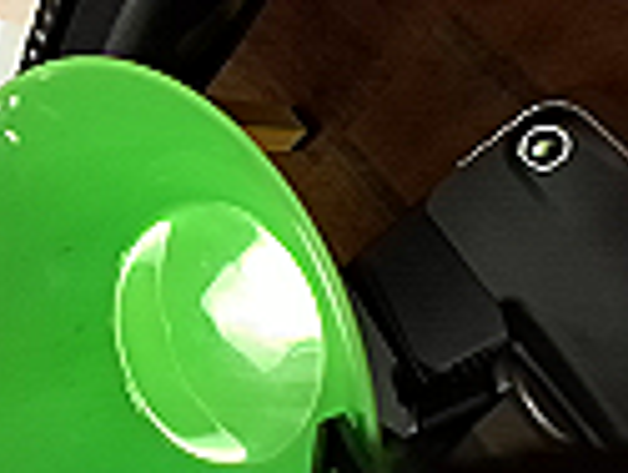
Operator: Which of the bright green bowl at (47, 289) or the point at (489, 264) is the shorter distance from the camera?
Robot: bright green bowl at (47, 289)
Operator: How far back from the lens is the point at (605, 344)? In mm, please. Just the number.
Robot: 563
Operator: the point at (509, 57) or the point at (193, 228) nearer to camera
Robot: point at (193, 228)
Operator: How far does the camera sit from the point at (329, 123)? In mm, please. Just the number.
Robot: 1082
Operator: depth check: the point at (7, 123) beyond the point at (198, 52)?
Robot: no
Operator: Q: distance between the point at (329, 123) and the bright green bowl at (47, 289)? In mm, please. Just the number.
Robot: 959
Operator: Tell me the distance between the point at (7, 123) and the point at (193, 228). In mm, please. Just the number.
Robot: 74
